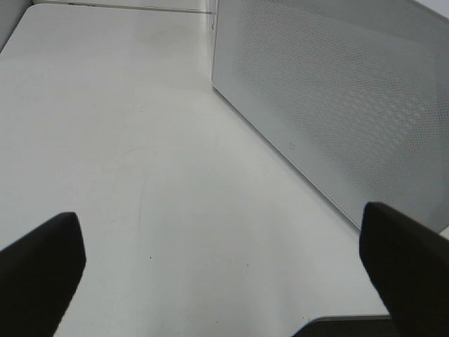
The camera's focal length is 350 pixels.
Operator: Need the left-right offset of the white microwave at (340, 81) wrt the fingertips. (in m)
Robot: 0.115 m to the right
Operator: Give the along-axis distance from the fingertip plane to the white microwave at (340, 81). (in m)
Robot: 0.232 m
